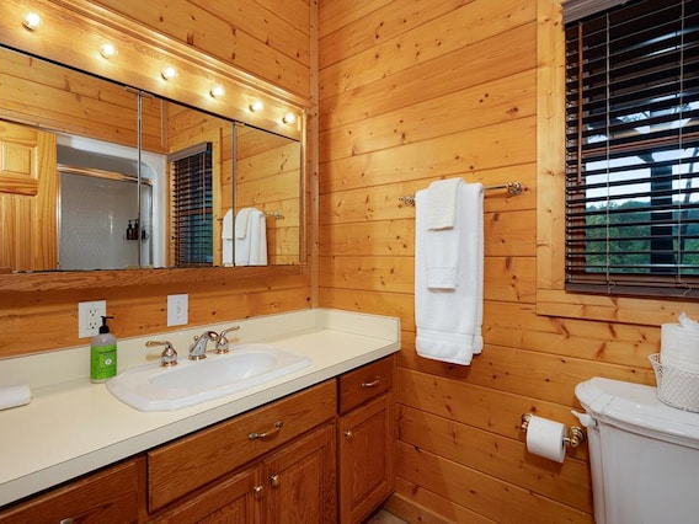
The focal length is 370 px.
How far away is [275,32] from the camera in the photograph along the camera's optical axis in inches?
73.8

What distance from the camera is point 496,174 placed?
1.45m

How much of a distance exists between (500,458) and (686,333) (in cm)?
83

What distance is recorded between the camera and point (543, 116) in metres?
1.33

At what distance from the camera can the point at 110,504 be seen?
0.83 meters

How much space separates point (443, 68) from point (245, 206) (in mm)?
1050

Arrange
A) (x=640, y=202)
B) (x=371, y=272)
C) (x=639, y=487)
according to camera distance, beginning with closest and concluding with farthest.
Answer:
(x=639, y=487) < (x=640, y=202) < (x=371, y=272)

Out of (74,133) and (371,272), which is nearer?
(74,133)

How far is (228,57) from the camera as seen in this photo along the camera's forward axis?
168cm

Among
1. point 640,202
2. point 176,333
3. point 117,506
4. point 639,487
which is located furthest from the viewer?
point 176,333

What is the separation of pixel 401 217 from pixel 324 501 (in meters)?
1.19

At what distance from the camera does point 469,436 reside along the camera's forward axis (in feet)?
5.06

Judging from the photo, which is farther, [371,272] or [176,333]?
[371,272]

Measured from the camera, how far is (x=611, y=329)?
1.22 metres

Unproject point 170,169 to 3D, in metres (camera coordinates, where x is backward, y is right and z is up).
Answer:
(-1.42, -0.67, 0.35)

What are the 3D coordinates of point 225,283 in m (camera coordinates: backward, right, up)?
(-1.65, -0.54, -0.09)

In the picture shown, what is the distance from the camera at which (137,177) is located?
1.34 m

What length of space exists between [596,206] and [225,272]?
1.44 m

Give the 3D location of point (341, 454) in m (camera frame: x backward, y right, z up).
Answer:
(-1.42, -0.03, -0.73)

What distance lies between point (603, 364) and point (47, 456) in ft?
5.05

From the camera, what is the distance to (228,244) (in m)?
1.61

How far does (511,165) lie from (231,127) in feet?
3.84

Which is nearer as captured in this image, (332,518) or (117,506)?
(117,506)
